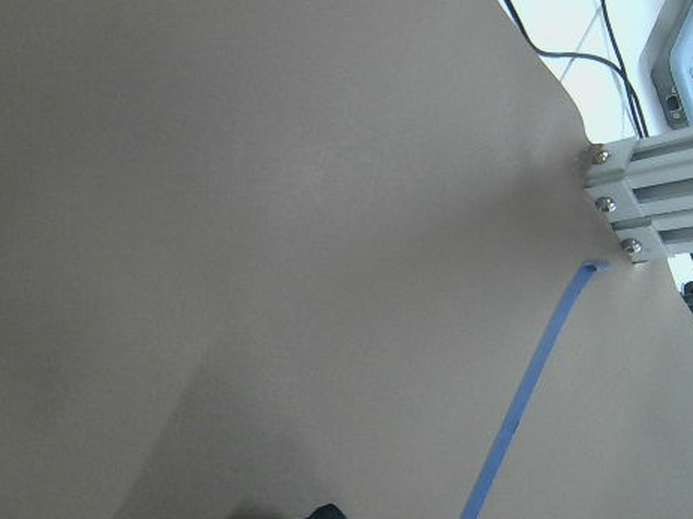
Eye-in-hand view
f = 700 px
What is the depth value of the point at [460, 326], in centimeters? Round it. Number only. 32
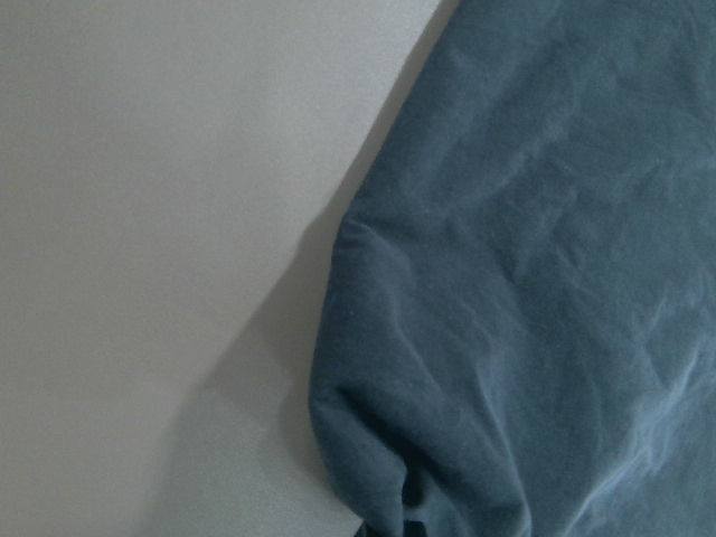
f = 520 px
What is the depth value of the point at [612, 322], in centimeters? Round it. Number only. 25
